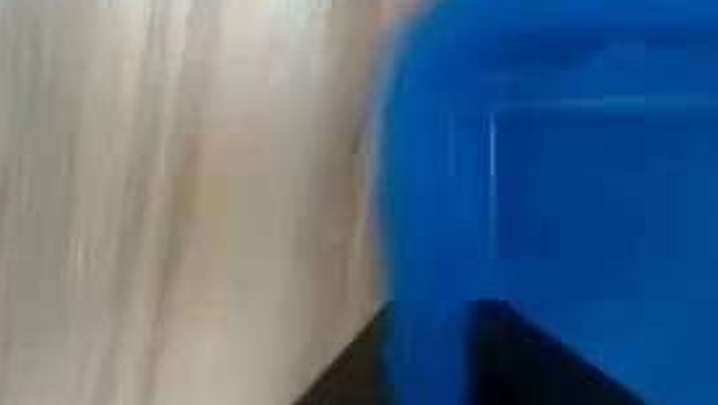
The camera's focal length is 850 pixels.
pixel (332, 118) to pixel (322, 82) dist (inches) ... 0.2
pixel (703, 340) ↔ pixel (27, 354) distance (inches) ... 4.4
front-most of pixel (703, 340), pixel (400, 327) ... pixel (400, 327)
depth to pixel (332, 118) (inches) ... 5.2
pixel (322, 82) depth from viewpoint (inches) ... 5.2
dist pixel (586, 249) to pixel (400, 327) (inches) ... 1.7
